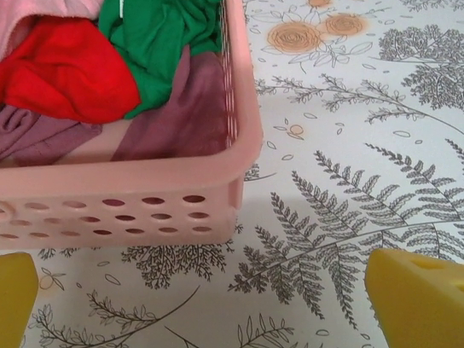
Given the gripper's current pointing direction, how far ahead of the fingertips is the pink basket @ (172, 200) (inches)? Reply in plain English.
Only counting the approach direction, the pink basket @ (172, 200) is forward of the fingertip plane by 1.1 inches.
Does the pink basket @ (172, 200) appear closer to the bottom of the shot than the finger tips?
No.
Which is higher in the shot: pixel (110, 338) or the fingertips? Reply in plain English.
In the shot, the fingertips appear higher than pixel (110, 338).
